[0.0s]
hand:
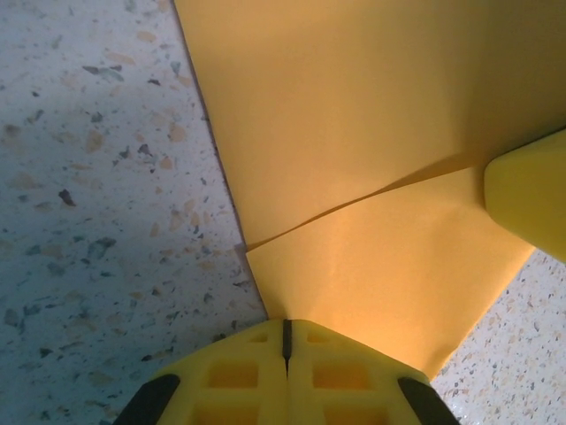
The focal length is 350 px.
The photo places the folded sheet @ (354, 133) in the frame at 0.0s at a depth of 91 mm.
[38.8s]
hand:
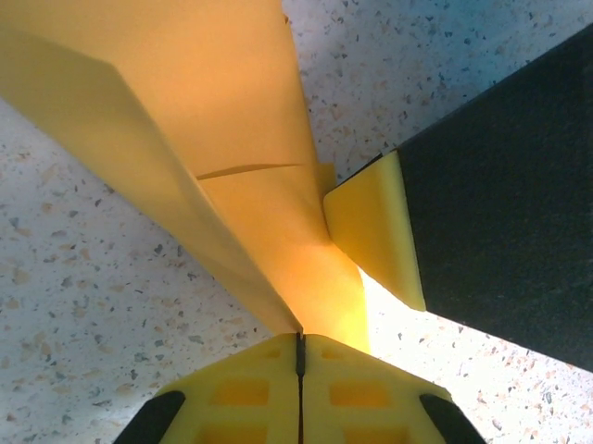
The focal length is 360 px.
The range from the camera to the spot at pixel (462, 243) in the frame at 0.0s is 114 mm.
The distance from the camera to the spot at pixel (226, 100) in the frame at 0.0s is 77 mm.
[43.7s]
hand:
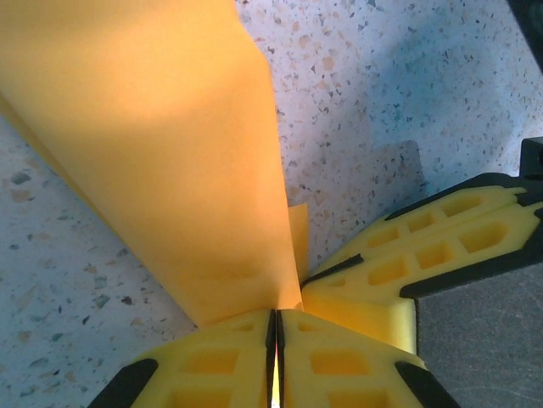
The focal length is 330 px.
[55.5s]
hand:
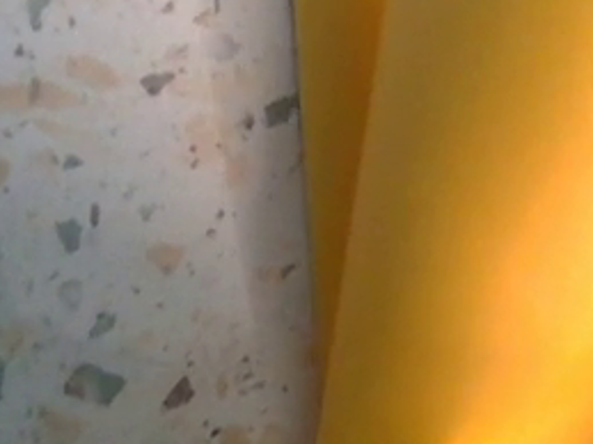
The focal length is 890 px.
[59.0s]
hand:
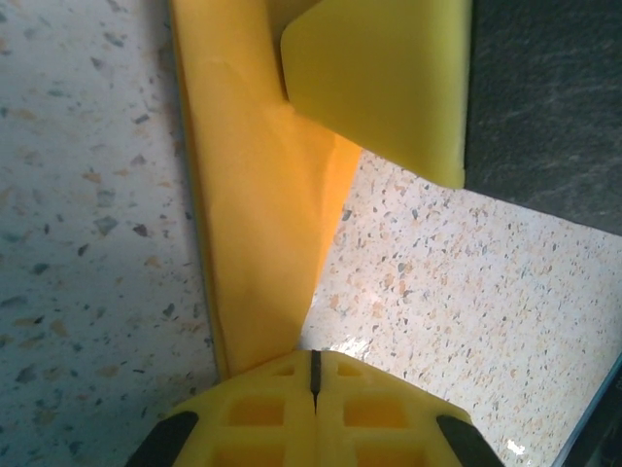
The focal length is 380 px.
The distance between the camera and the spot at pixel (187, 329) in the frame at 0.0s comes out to 83 mm.
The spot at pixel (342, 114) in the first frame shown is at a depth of 89 mm.
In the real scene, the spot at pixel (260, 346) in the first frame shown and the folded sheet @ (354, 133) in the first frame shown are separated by 58 mm, point to point.
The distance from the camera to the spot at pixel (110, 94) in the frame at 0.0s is 68 mm.
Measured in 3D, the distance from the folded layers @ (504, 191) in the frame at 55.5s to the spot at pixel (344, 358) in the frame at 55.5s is 22 mm.
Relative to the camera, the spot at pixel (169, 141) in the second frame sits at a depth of 94 mm.
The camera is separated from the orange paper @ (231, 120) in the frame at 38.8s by 98 mm.
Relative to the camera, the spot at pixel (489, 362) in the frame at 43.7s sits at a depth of 69 mm.
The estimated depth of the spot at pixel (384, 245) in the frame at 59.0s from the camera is 105 mm.
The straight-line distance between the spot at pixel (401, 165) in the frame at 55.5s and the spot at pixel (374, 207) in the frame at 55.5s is 5 mm.
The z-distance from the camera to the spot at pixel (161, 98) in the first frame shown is 72 mm.
